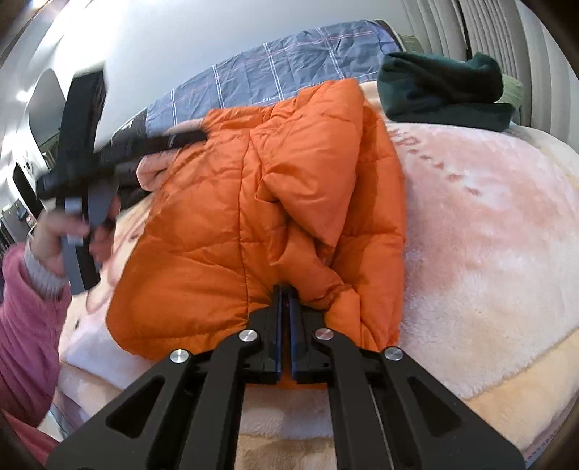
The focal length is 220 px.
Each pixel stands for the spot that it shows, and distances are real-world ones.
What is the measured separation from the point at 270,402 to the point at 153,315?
0.262ft

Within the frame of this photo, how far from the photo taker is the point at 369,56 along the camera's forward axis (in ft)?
2.371

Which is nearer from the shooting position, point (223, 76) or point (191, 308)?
point (191, 308)

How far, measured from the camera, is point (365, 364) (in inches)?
2.58

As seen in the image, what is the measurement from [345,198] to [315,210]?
0.77 inches

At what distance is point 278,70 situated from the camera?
2.802 feet

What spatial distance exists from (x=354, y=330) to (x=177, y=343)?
93 millimetres

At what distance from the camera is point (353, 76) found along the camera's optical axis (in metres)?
0.778

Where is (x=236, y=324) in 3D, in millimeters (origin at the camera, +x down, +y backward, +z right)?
(45, -105, -26)

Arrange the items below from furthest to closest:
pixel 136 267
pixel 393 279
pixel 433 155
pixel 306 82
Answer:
pixel 306 82 > pixel 433 155 > pixel 136 267 > pixel 393 279

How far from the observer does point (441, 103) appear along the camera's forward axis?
19.9 centimetres

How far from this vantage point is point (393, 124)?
251 mm

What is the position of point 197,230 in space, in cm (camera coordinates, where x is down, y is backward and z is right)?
(-0.3, -12.5, -5.4)

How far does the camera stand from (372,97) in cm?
50.5

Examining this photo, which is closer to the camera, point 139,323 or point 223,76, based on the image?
point 139,323

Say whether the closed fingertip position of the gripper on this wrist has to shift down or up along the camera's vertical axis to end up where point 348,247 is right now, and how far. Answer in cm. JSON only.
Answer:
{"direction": "up", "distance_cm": 3.1}

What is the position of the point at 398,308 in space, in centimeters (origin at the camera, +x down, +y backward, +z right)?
(3.4, -9.1, 5.1)

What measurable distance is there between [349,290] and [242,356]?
0.055 meters

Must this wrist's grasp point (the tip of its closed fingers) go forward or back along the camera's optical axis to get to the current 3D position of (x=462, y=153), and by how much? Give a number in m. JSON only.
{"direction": "forward", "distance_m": 0.022}

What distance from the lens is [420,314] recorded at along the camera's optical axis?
3.47 inches

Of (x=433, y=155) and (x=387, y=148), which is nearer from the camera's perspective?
(x=387, y=148)

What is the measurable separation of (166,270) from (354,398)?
11.9 cm

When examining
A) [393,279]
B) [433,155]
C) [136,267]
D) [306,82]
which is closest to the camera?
[393,279]

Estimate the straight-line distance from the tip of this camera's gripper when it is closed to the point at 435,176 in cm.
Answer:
14.3

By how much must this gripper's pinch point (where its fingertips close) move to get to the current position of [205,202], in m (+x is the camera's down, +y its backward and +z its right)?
(-0.057, -0.002, -0.053)

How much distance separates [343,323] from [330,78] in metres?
1.052

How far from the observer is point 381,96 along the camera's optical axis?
241 millimetres
